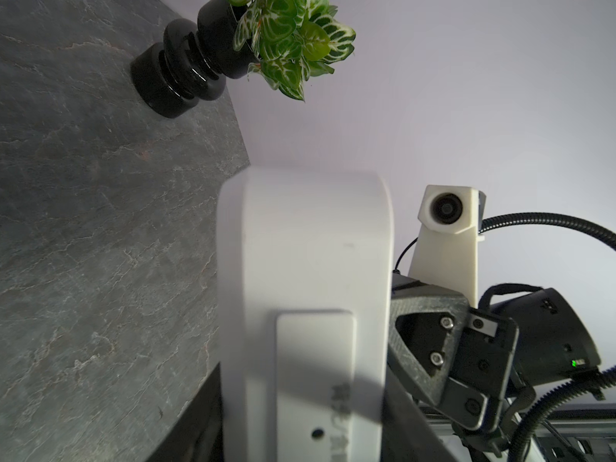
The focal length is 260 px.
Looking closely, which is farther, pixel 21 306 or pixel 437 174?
pixel 437 174

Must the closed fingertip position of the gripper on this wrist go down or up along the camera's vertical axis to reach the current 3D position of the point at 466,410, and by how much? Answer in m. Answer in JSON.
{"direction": "down", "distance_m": 0.035}

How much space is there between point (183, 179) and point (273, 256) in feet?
1.360

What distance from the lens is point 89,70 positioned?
30.6cm

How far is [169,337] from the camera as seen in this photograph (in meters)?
0.318

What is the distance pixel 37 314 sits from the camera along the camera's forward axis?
0.209 meters

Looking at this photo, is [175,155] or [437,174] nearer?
[175,155]

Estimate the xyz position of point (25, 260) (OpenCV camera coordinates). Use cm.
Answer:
(-24.4, 2.4, 21.0)

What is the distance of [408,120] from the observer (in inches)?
23.88

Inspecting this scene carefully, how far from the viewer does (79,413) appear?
220 mm

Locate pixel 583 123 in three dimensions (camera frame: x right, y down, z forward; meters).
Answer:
(0.544, -0.200, 0.543)

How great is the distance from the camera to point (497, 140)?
1.907 ft

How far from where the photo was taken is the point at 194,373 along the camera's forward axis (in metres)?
0.340

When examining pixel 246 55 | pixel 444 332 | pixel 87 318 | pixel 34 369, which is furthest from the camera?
pixel 246 55

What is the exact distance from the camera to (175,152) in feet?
1.347

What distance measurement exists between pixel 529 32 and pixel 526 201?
0.315m

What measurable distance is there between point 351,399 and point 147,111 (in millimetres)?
453

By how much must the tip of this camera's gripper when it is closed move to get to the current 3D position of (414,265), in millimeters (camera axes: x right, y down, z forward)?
(78, -27, 88)

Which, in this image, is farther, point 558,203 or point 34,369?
point 558,203

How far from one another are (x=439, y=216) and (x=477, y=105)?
546 mm

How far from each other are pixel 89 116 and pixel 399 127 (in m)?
0.578

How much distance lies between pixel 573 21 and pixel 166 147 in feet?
2.529

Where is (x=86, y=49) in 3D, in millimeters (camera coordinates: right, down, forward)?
(-281, -215, 309)

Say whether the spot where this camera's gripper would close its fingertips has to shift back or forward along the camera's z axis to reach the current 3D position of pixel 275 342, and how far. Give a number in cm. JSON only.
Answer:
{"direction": "back", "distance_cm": 3.8}

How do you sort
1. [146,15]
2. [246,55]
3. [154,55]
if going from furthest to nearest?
1. [146,15]
2. [154,55]
3. [246,55]

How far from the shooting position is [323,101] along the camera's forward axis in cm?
62.7

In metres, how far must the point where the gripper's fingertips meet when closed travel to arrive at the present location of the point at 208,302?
0.338
